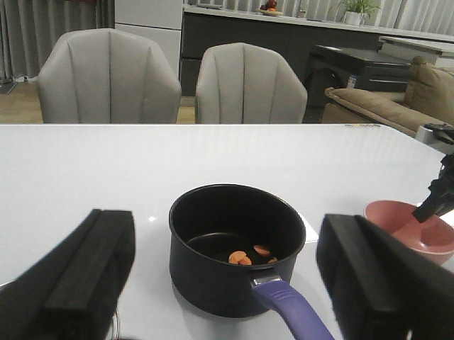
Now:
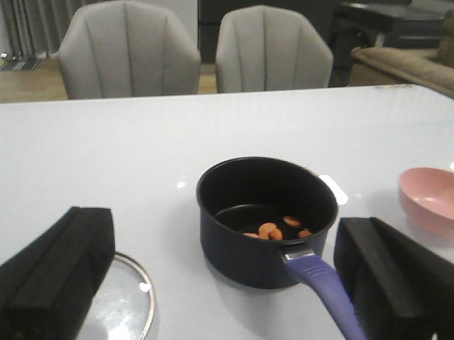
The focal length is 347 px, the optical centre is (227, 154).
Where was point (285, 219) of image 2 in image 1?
[255, 247]
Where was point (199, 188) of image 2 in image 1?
[172, 213]
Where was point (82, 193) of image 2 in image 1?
[52, 217]
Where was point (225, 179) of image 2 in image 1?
[198, 206]
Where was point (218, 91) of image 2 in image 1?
[196, 122]
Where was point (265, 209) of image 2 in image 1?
[237, 237]
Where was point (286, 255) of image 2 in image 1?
[255, 280]
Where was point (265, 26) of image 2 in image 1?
[244, 63]
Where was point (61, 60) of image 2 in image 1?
[40, 85]
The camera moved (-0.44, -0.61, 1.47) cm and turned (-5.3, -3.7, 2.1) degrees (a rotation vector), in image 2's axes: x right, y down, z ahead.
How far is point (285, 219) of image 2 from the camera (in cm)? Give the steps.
In image 1: (255, 247)
Lens distortion: small
Without the rotation = (255, 247) rotated by (5.3, 3.7, -2.1) degrees = (280, 212)
Parallax in y = 212 - 219 = -7 px, too small to triangulate
Estimated depth ~ 50.9 cm
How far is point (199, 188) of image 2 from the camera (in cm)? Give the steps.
In image 1: (172, 213)
Lens distortion: small
Without the rotation = (172, 213) rotated by (5.3, 3.7, -2.1) degrees = (197, 182)
Parallax in y = 182 - 188 = -6 px, too small to triangulate
Estimated depth ~ 42.9 cm
